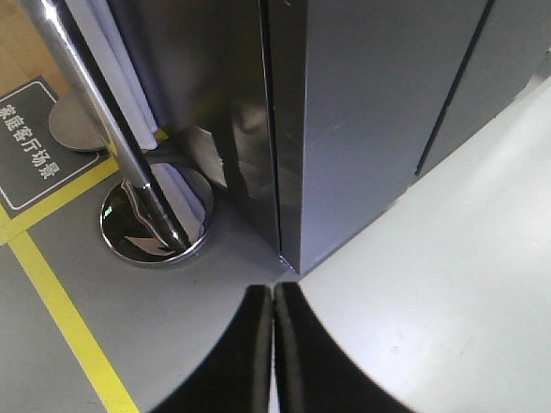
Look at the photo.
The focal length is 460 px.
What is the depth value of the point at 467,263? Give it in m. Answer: It's about 1.133 meters away.
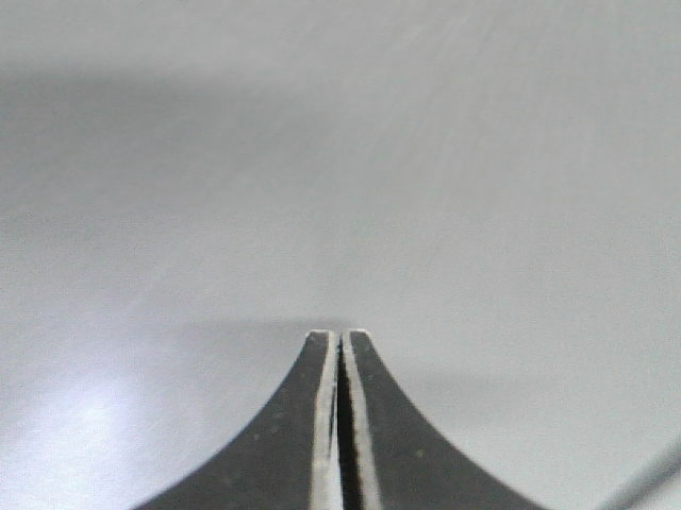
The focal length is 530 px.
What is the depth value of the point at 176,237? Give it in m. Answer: It's about 0.119 meters away.
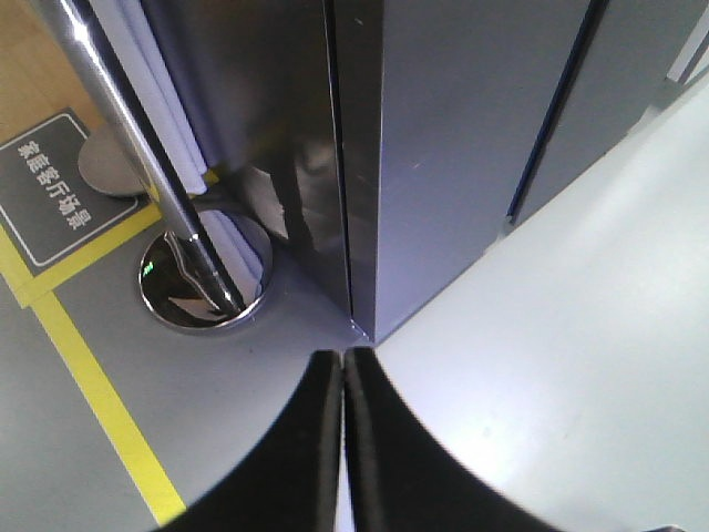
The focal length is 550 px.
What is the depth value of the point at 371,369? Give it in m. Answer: It's about 0.100 meters away.
